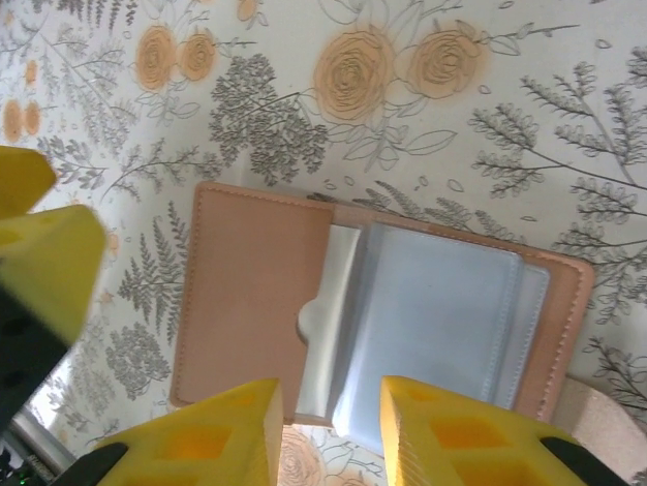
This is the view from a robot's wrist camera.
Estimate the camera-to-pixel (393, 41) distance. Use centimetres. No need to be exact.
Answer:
about 17 cm
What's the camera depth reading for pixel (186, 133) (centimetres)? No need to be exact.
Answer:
about 24 cm
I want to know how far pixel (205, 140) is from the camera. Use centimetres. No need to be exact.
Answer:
about 23 cm
